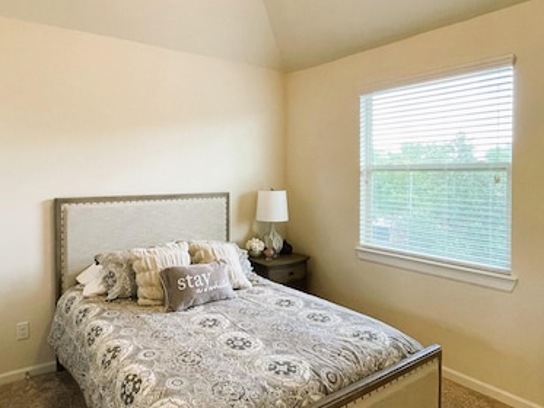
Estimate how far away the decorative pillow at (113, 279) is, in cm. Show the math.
Endpoints: (111, 252), (123, 299)
Actual span ≈ 32.4 cm
Span in the image = √((123 - 111)² + (299 - 252)²) = 49 px
Focal length ≈ 390 px
Depth = focal length · actual span / span in the image = 390 · 32.4 / 49 = 257.9 cm
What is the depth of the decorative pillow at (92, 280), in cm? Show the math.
Endpoints: (92, 264), (92, 297)
Actual span ≈ 22.7 cm
Span in the image = 297 - 264 = 33 px
Depth = focal length · actual span / span in the image = 390 · 22.7 / 33 = 268.3 cm
